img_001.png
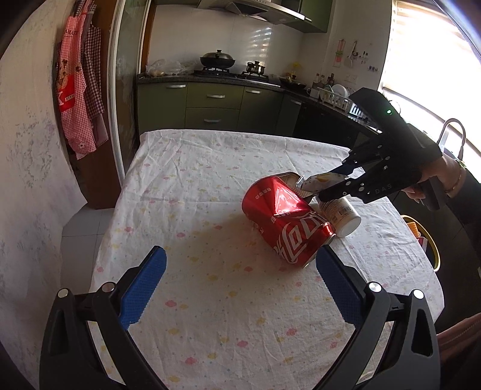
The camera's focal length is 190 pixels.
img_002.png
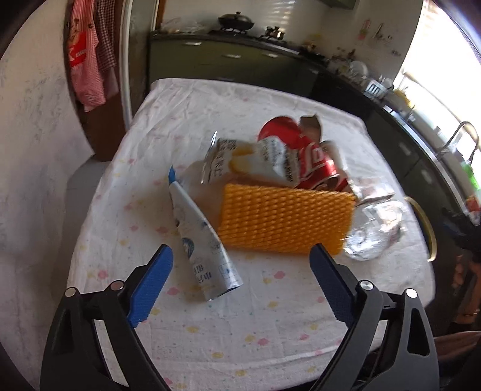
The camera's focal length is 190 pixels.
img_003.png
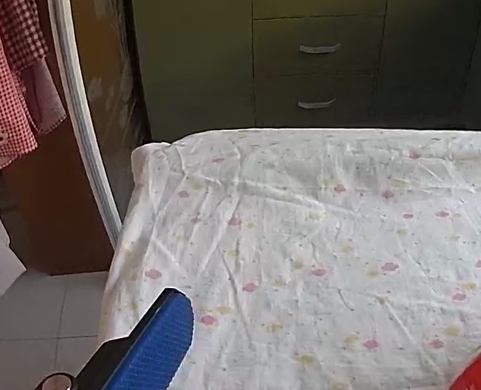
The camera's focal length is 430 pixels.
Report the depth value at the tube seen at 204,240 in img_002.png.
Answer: 14.5 centimeters
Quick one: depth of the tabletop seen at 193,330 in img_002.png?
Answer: 11.7 centimeters
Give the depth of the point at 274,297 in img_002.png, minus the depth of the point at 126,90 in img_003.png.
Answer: -121.1 centimeters
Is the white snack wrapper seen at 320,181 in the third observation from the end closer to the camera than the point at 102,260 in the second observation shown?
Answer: no
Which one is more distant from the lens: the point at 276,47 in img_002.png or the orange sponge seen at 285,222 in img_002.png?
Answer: the point at 276,47 in img_002.png
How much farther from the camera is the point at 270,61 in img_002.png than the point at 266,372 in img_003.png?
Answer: 97.1 centimeters
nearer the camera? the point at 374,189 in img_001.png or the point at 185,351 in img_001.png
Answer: the point at 185,351 in img_001.png
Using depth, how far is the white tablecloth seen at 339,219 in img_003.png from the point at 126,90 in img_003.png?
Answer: 118.3 centimeters
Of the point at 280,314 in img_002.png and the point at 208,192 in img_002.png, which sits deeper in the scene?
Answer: the point at 208,192 in img_002.png
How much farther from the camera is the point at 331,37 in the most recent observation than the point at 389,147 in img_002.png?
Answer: 67.8 centimeters
